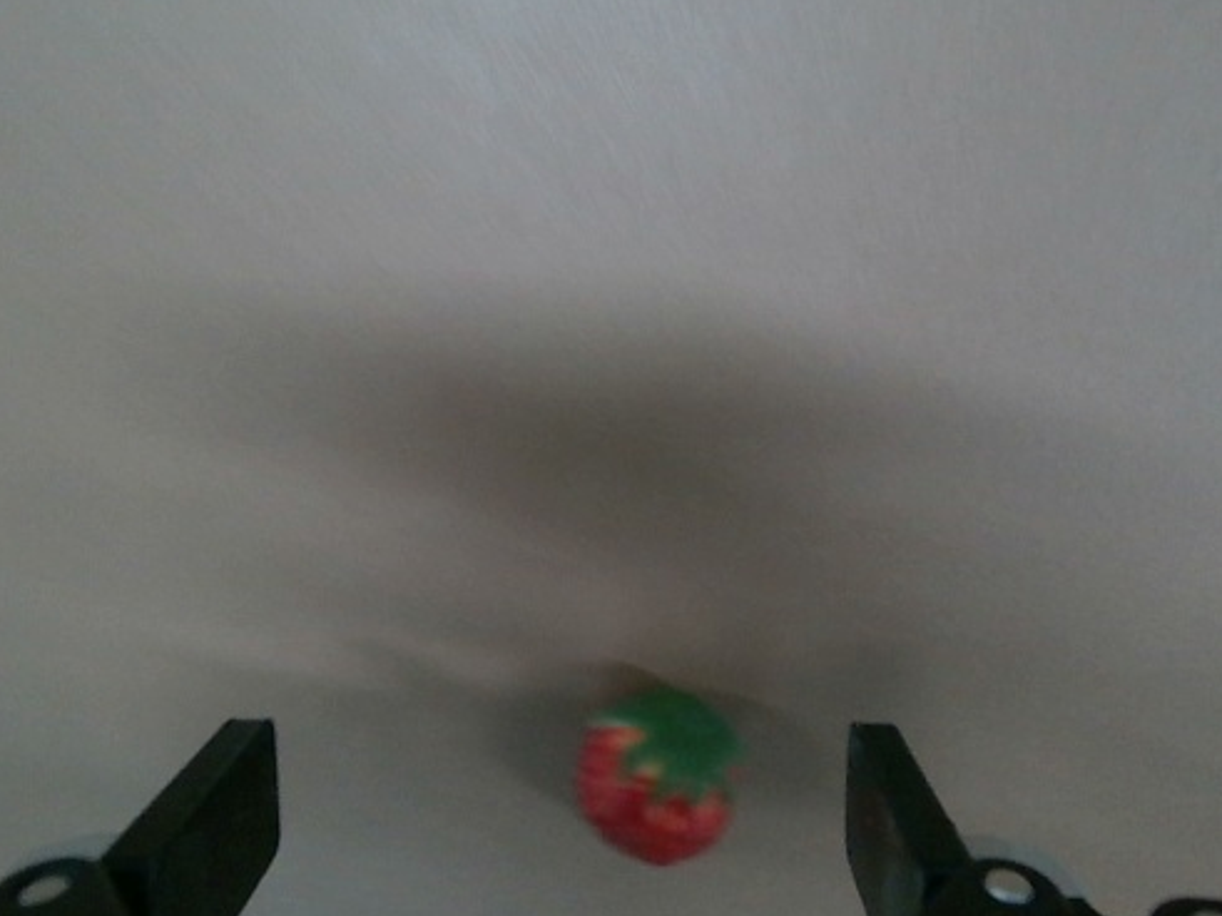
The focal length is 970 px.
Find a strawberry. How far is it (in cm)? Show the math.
Pixel: (658, 755)
Endpoints: (643, 859), (671, 687)
Size in pixels = sqrt((671 - 643)**2 + (859 - 687)**2) = 174 px
Real size ~ 3.2 cm
Distance from the camera = focal length * real size / size in pixels = 970 * 3.2 / 174 = 17.8 cm
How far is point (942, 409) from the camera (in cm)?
18.8
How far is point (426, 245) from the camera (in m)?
0.181
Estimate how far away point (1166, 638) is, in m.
0.197
